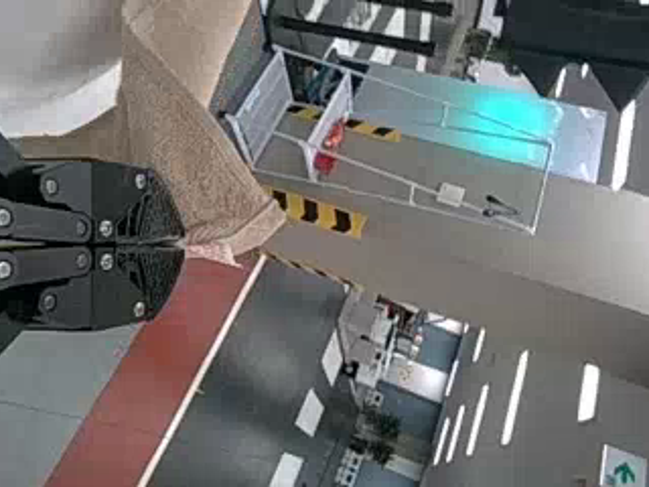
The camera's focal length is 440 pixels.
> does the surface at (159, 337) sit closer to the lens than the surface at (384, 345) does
yes
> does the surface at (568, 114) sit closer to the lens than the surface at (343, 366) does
yes
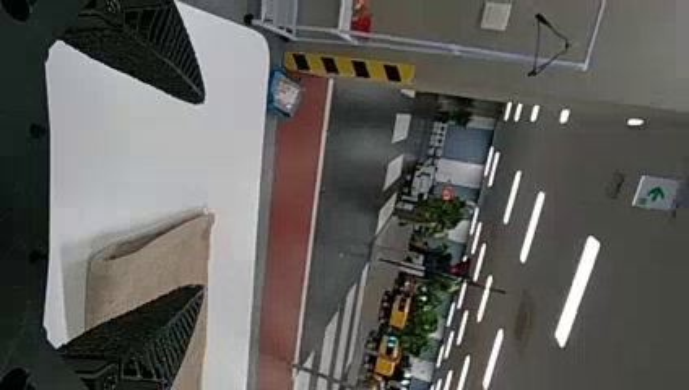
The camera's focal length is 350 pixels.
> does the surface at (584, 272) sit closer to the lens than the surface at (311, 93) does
no
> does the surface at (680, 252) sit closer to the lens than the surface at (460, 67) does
no
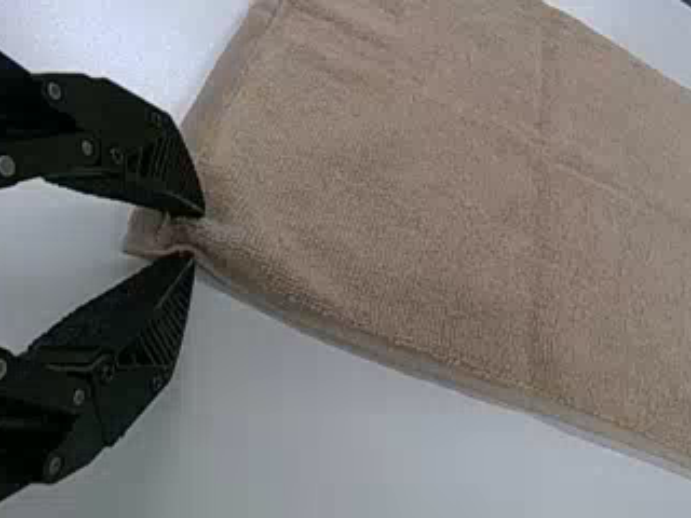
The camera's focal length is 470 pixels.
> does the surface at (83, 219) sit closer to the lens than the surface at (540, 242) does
yes
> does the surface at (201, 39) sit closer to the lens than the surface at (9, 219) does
no
